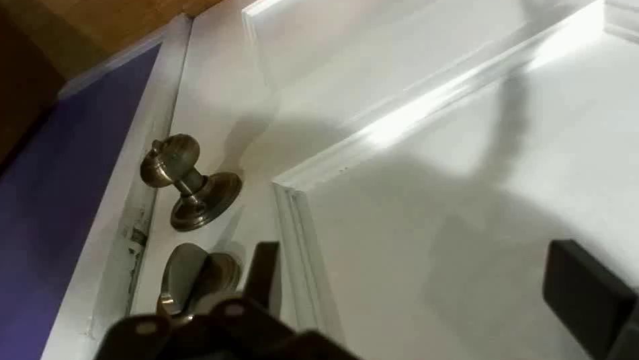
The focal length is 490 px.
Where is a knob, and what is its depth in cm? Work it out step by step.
Pixel: (207, 192)
Edge pixels: (165, 139), (216, 217)
Size in pixels = sqrt((216 - 165)^2 + (217 - 139)^2) = 93 px
Physical size: about 7.2 cm
Depth = focal length * physical size / size in pixels = 490 * 7.2 / 93 = 37.9 cm
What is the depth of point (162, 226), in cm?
42.2
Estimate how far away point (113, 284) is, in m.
0.363
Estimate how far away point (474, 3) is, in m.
0.467
